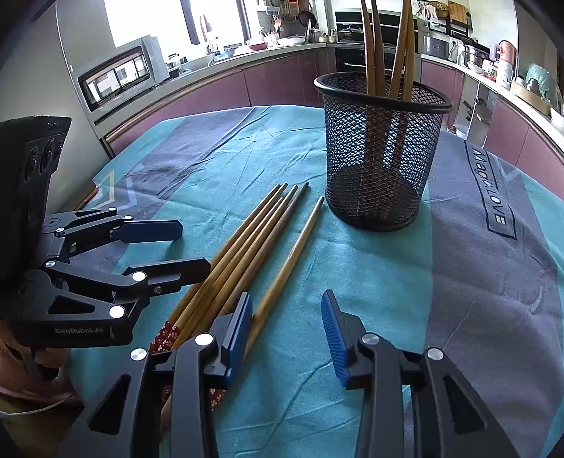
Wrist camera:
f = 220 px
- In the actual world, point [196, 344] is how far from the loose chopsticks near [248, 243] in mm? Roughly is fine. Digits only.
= 98
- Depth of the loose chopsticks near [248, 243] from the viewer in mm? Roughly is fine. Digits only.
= 160
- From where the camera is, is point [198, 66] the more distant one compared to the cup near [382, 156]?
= yes
